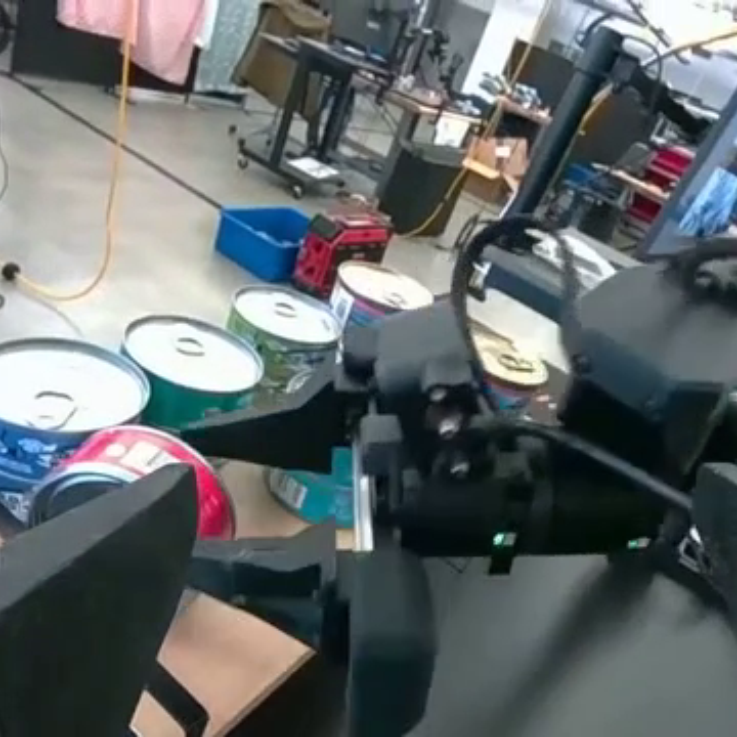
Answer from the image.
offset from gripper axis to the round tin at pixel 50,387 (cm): left: 18, then down: 6
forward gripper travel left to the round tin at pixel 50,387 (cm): 21
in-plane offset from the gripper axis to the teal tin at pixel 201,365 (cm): left: 12, then down: 7
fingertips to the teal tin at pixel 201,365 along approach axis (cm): 27
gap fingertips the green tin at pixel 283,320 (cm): 39
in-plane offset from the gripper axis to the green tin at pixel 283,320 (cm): left: 9, then down: 7
